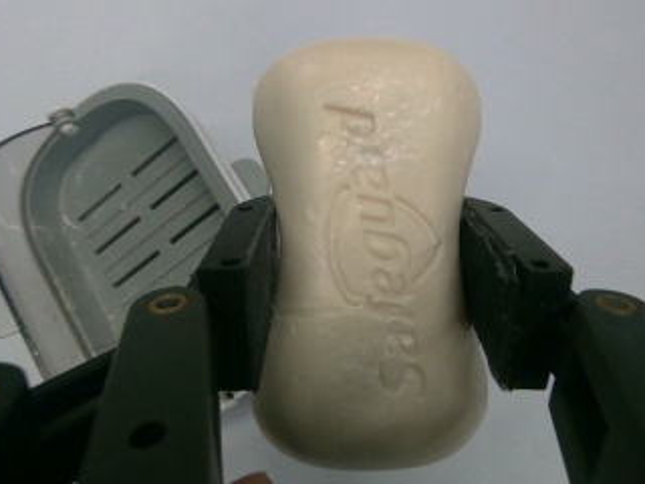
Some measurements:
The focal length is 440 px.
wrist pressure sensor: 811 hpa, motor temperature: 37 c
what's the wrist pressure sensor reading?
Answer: the wrist pressure sensor reads 811 hpa.
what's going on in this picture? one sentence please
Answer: a cream-coloured bar of soap stamped with the word safeguard is held between two black gripper jaws, with an empty grey slotted soap dish off to the left on a pale surface.
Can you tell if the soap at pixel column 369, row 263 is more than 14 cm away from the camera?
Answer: no
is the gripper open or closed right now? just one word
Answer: closed
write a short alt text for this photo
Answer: a black gripper holding a cream bar of safeguard soap beside a grey soap dish.
